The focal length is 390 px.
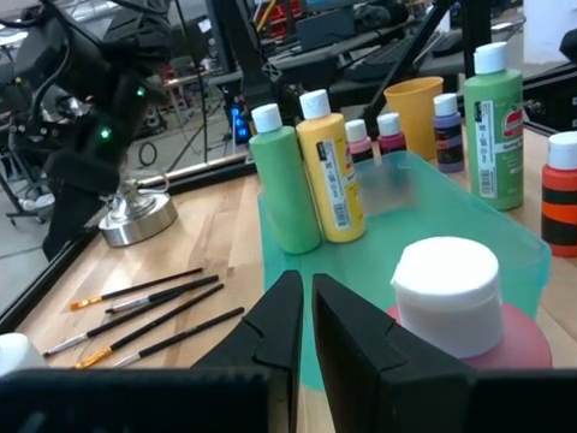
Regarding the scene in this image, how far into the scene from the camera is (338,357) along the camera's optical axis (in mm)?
79

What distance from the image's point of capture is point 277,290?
9.3 cm

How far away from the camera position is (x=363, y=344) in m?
0.07

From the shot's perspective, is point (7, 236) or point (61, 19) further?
point (7, 236)

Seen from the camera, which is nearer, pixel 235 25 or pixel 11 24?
pixel 11 24

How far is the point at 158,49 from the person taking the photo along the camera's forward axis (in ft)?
1.39

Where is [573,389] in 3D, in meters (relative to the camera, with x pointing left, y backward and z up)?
(-0.026, -0.036, -0.016)

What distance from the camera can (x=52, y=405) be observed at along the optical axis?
0.04 metres

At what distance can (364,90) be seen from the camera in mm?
1025

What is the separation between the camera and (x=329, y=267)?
36.4 cm

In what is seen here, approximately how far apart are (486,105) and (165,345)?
36.0cm

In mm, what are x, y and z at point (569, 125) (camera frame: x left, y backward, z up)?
(-548, -784, 178)

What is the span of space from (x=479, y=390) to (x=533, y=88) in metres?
0.88

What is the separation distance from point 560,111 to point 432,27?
302 mm

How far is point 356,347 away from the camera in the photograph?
0.223 feet

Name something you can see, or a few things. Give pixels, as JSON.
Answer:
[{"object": "pink bottle", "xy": [458, 315]}]

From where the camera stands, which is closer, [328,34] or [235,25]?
[235,25]
